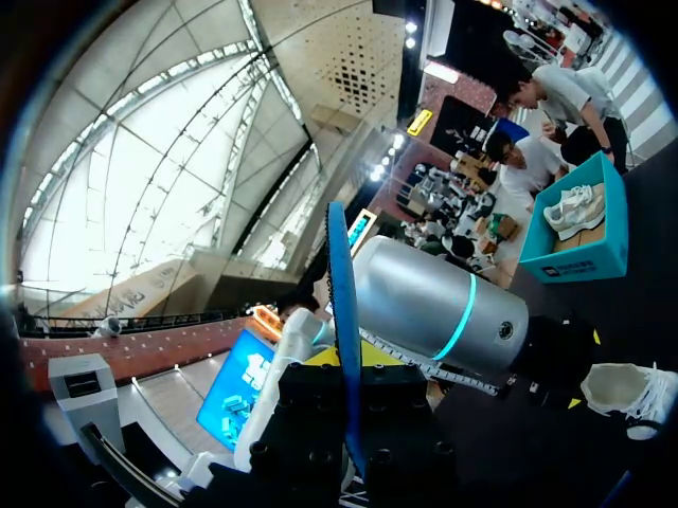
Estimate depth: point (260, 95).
12.4 feet.
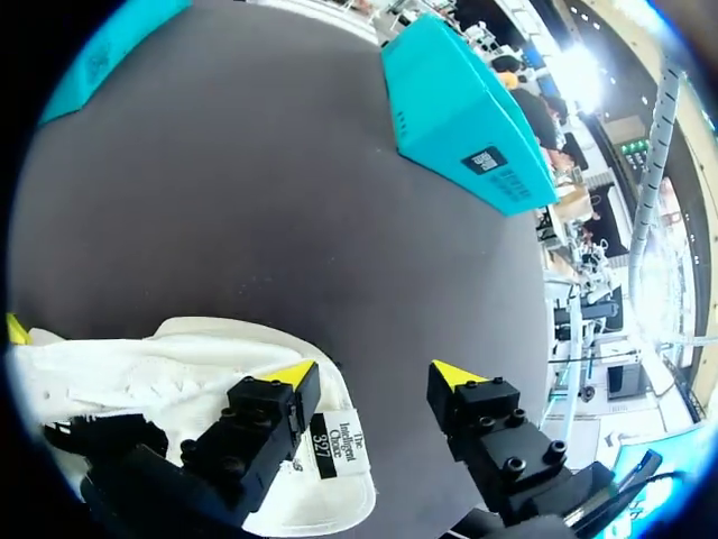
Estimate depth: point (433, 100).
0.7 feet.
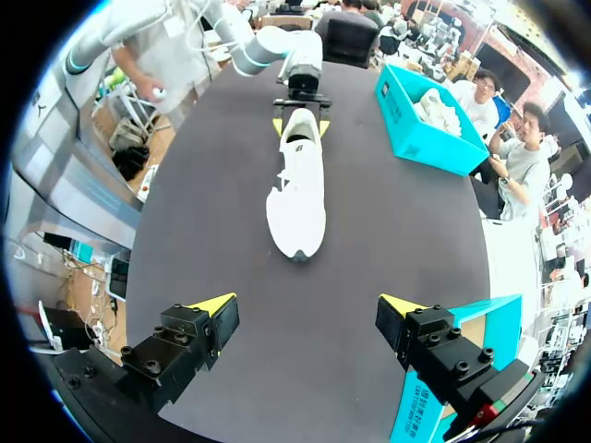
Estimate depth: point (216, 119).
1.5 feet.
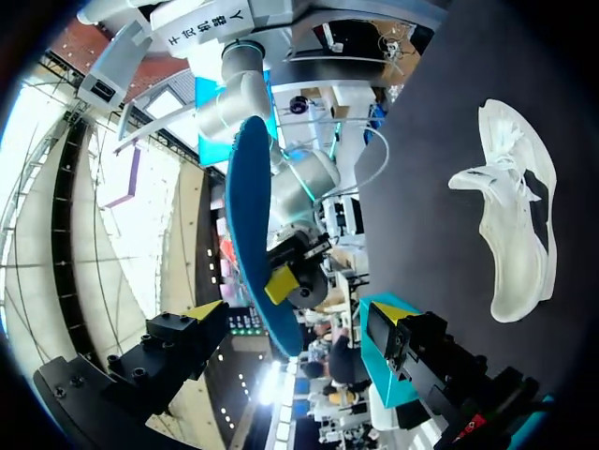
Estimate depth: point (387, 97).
5.2 feet.
